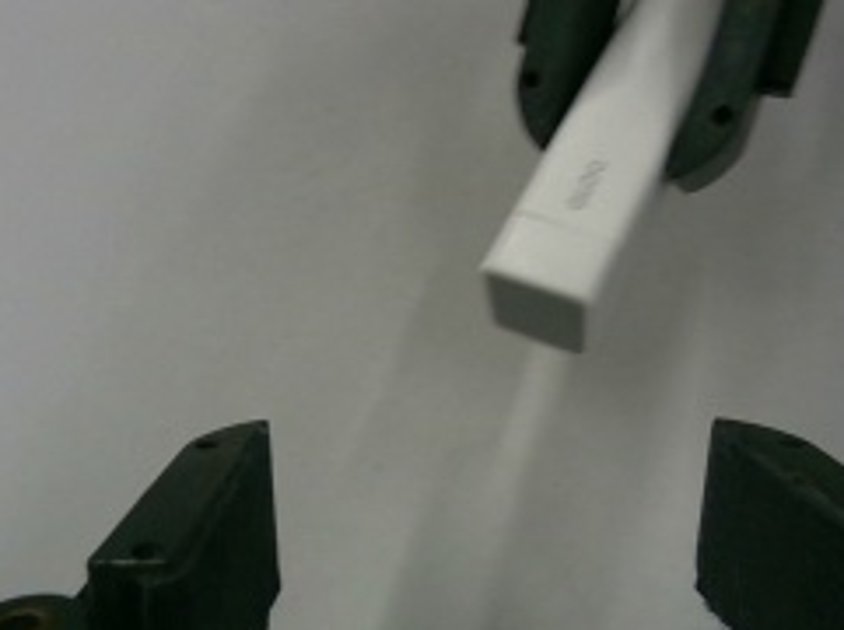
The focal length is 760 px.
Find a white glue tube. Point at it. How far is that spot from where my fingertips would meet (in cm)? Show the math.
Where the fingertips would meet: pixel (491, 470), depth ~ 11.4 cm
White glue tube: pixel (593, 183), depth ~ 12.5 cm
Ahead = object depth - fingertip depth = 12.5 - 11.4 = 1.1 cm
Right of the fingertips ~ 1.8 cm
Down from the fingertips ~ -4.7 cm
Distance = sqrt(ahead**2 + right**2 + down**2) = sqrt(1.1**2 + 1.8**2 + (-4.7)**2) = 5.2 cm
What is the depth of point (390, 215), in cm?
19.8
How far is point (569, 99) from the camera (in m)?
0.14
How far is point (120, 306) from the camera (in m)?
0.19
